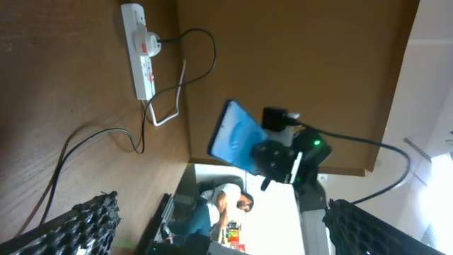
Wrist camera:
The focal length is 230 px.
Query: Going 10 inches along the direction the fingers point: short of the phone at x=239, y=133 still? Answer yes or no.
Result: no
Query: How far do the fingertips need to slide left or right to match up with the phone at x=239, y=133, in inches? Number only. Positive means right.
Result: 0.7
